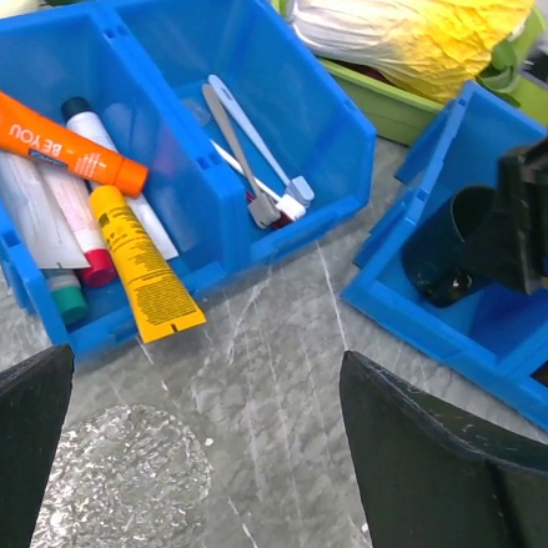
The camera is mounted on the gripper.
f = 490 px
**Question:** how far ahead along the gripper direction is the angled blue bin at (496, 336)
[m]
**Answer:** Roughly 0.177 m

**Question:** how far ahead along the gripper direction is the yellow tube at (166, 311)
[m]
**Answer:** Roughly 0.129 m

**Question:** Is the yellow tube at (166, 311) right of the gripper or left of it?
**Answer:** Left

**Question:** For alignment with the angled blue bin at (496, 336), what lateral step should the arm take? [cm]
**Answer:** Right by 24.9 cm

